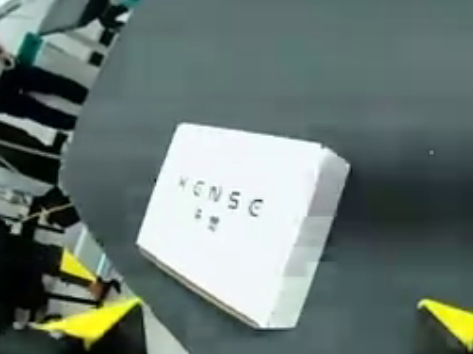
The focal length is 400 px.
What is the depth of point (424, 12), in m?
0.321
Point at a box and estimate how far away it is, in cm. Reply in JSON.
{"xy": [242, 223], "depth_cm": 32.1}
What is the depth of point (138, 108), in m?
0.615
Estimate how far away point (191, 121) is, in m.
0.498
